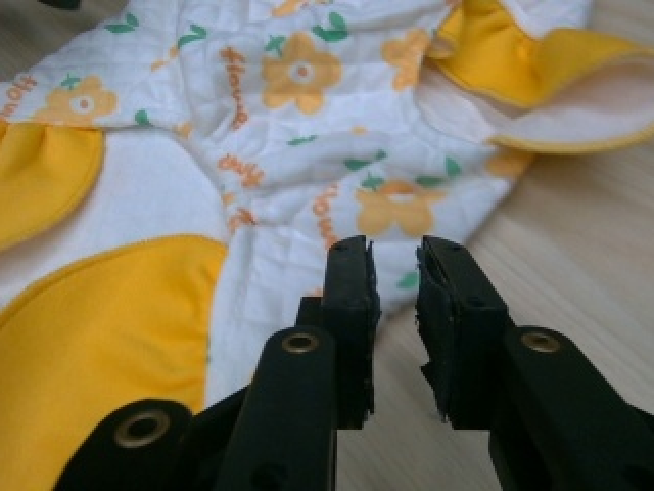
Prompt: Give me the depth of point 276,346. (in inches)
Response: Approx. 2.7 in

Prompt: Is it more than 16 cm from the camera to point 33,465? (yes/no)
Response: No

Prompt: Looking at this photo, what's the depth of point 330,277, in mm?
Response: Approx. 82 mm

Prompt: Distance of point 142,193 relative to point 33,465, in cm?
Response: Approx. 9.1 cm

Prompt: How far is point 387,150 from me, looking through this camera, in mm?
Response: Approx. 143 mm

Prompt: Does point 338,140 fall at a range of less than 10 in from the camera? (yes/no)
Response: Yes

